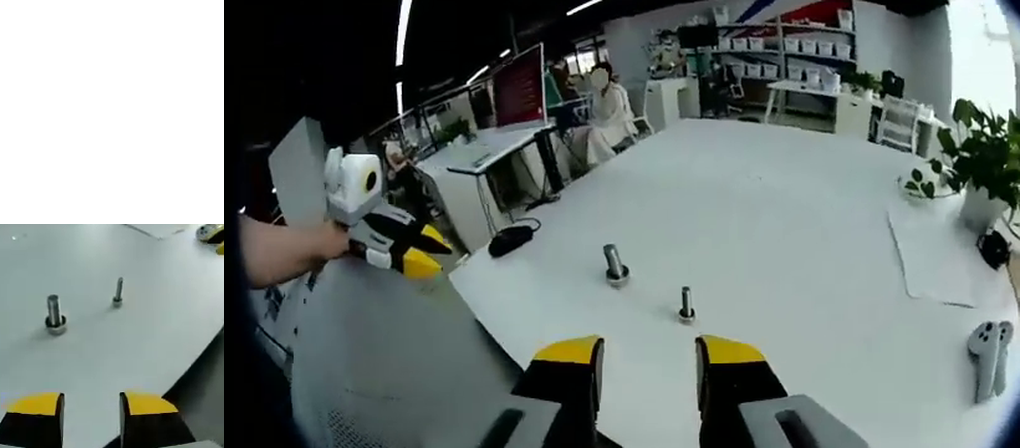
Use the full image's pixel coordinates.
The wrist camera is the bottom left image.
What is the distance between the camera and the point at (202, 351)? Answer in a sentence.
The estimated depth of the point at (202, 351) from the camera is 0.364 meters.
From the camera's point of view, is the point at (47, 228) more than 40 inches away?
no
